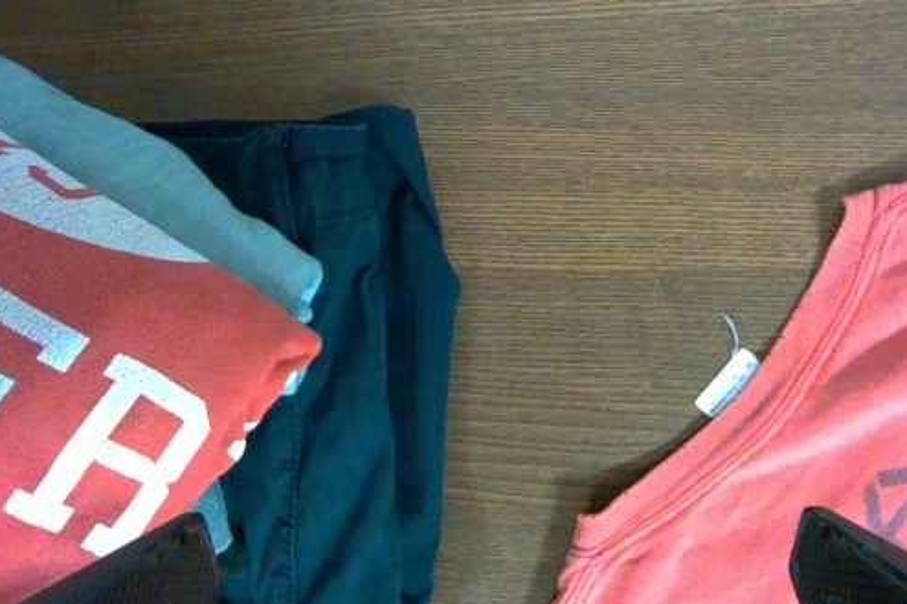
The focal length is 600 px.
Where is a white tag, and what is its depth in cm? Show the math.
Location: (733, 377)
Endpoints: (703, 412), (753, 354)
Span in pixels = √((753 − 703)² + (412 − 354)²) = 77 px
Actual span ≈ 3.4 cm
Depth = focal length × actual span ÷ span in pixels = 600 × 3.4 ÷ 77 = 26.5 cm
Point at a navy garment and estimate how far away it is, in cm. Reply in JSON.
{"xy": [333, 483], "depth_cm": 23.2}
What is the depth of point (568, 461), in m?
0.265
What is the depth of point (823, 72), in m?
0.272
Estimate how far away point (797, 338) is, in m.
0.258
